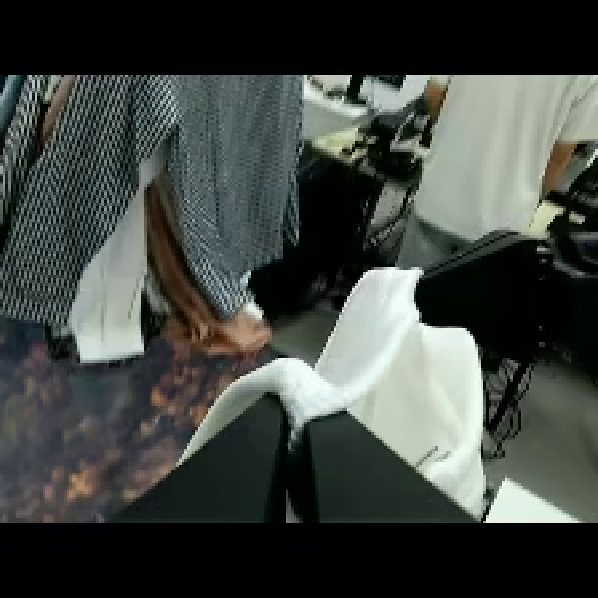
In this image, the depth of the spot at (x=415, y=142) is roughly 2.038 m.
